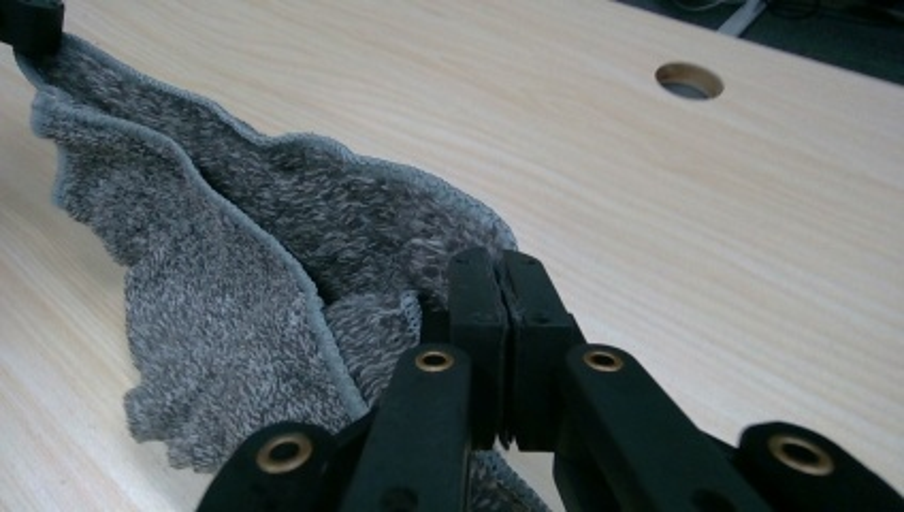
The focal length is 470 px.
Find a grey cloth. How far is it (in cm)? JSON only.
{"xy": [284, 240], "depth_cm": 18.2}
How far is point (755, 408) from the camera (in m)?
0.204
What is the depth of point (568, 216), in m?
0.270
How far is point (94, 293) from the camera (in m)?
0.237
